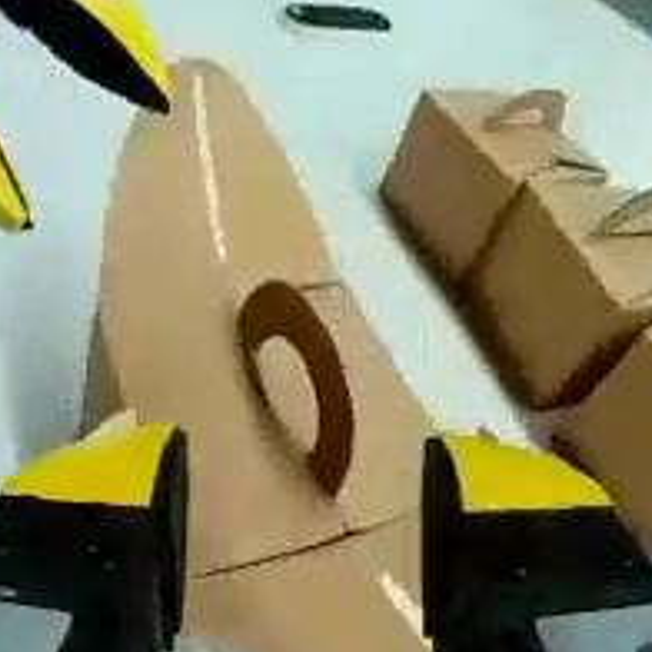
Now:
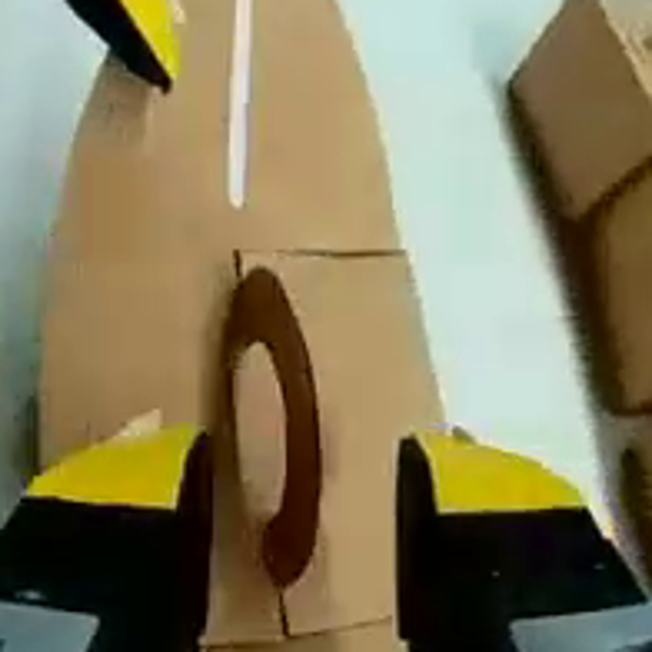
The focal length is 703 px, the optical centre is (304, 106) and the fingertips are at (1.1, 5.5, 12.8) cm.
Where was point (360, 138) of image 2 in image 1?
[299, 208]
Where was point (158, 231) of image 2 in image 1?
[171, 274]
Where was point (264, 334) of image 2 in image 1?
[279, 328]
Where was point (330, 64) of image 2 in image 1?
[267, 158]
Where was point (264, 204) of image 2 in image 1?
[243, 258]
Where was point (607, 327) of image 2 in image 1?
[506, 347]
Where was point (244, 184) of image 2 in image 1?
[236, 247]
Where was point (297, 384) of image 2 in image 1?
[321, 352]
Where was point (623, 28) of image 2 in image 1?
[463, 120]
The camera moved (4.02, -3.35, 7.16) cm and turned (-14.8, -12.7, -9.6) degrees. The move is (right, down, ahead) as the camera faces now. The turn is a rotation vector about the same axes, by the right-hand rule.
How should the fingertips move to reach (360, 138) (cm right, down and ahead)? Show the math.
Match in image 1: (299, 208)
Lens distortion: small
Without the rotation = (299, 208) rotated by (14.8, 12.7, 9.6) degrees = (455, 37)
Disparity in y = 37 - 138 = -101 px
Pixels from centre = 37 - 106 = -69 px
Depth = (focal length * move down - pixels from centre * move ahead) / disparity = (703 * (-3.35) - (-69) * 7.16) / (-101) = (-2355.05 - (-494.04)) / (-101) = -1861.01 / (-101) = 18.4 cm
Right of the camera = (x - centre x) * depth / focal length = (360 - 304) * 18.4 / 703 = 1.5 cm
Down from the camera = (y - centre y) * depth / focal length = (138 - 106) * 18.4 / 703 = 0.8 cm
From the fingertips = (right, down, depth) - fingertips = (1.5, 0.8, 18.4) - (1.1, 5.5, 12.8) = (0.4, -4.7, 5.6) cm
If I closed now, would that point be between the fingertips? no
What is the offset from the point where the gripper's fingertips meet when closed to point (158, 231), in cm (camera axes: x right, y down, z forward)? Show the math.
Match in image 1: (171, 274)
Lens distortion: small
Without the rotation = (171, 274) rotated by (14.8, 12.7, 9.6) degrees = (320, 78)
Disparity in x = 320 - 158 = 162 px
Pixels from centre = 320 - 304 = 16 px
Depth = (focal length * move right - pixels from centre * move ahead) / disparity = (703 * 4.02 - 16 * 7.16) / 162 = (2826.06 - 114.56) / 162 = 2711.5 / 162 = 16.7 cm
Right of the camera: about -3.6 cm
Down from the camera: about 3.1 cm
From the fingertips = (right, down, depth) - fingertips = (-3.6, 3.1, 16.7) - (1.1, 5.5, 12.8) = (-4.7, -2.4, 3.9) cm
If I closed now, would that point be between the fingertips? no
